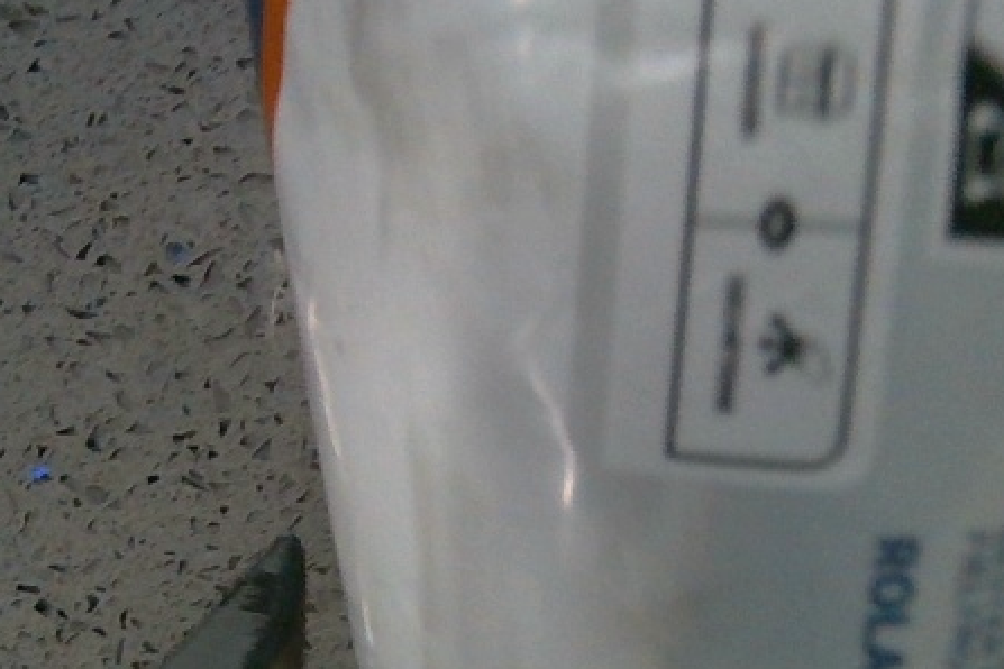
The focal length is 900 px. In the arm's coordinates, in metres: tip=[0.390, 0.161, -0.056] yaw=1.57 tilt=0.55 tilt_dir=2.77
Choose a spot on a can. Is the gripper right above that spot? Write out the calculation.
Can: at (616, 378)
Going straight down, the gripper lands at: (398, 514)
Offset right in the image ≈ -0.004 m
Offset up in the image ≈ 0.023 m
Image right, in the arm's axes = (cos(yaw), sin(yaw)) = (cos(1.57), sin(1.57)) = (0.001, 1.000)
Image up, in the arm's axes = (-sin(yaw), cos(yaw)) = (-1.000, 0.001)
Move = offset right × image right + offset up × image up = -0.004 × (0.001, 1.000) + 0.023 × (-1.000, 0.001) = (-0.023, -0.004) m
New position = tip + move = (0.390, 0.161) + (-0.023, -0.004) = (0.367, 0.157) m
Distance to move = √((-0.023)² + (-0.004)²) = 0.023 m
Lined up (within 0.02 m)? 0.023 ≥ 0.02, so no
